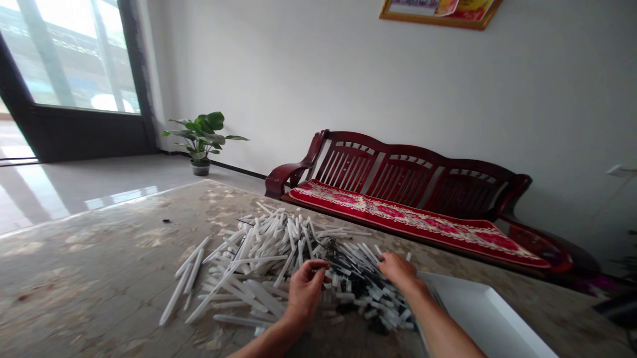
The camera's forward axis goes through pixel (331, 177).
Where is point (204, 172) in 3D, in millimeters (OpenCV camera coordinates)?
(-1355, -64, 1677)

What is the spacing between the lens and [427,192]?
135.4cm

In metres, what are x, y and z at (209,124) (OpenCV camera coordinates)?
(-1.148, -0.663, 1.479)

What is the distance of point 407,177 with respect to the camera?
4.464ft

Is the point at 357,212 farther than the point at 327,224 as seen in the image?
Yes

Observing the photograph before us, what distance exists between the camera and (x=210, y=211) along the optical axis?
550 mm

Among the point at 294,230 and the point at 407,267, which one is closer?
the point at 407,267

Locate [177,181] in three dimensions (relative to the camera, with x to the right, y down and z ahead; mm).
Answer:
(-1693, 73, 1725)

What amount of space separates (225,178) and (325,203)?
1.380 m

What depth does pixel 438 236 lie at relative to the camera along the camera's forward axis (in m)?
0.938

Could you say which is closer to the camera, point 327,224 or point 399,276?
point 399,276

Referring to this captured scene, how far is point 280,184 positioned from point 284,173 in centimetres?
9.4

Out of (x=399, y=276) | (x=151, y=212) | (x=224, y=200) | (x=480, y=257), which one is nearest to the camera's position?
(x=399, y=276)

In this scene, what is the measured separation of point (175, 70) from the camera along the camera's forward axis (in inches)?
61.60

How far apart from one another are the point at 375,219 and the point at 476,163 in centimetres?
110.9

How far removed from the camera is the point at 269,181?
3.152 feet

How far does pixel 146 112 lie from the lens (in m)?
1.711

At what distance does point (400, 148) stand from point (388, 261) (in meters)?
1.211

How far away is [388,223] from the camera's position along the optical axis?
3.074ft

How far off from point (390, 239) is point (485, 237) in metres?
1.049

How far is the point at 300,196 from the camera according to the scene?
1.003 m

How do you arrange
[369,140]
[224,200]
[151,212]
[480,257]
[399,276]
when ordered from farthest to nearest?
[369,140] > [480,257] > [224,200] > [151,212] > [399,276]

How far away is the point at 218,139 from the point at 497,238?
2.349 m
